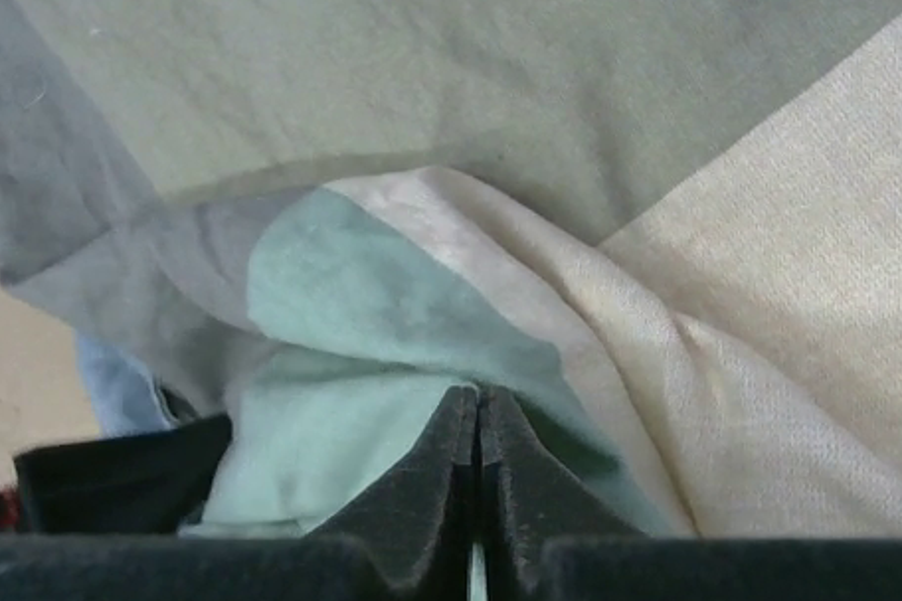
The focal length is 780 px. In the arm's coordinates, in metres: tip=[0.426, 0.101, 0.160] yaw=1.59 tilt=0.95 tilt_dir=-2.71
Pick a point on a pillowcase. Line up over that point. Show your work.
Pillowcase: pixel (434, 14)
Where the gripper would land: (549, 382)
Gap right in the image ≈ -0.052 m
Gap up in the image ≈ 0.100 m
Image right, in the arm's axes = (cos(yaw), sin(yaw)) = (cos(1.59), sin(1.59)) = (-0.019, 1.000)
Image up, in the arm's axes = (-sin(yaw), cos(yaw)) = (-1.000, -0.019)
Move = gap right × image right + gap up × image up = -0.052 × (-0.019, 1.000) + 0.100 × (-1.000, -0.019) = (-0.099, -0.054) m
New position = tip + move = (0.426, 0.101) + (-0.099, -0.054) = (0.327, 0.047) m
Distance to move = √((-0.099)² + (-0.054)²) = 0.113 m
Lined up already (within 0.02 m)? 0.113 ≥ 0.02, so no
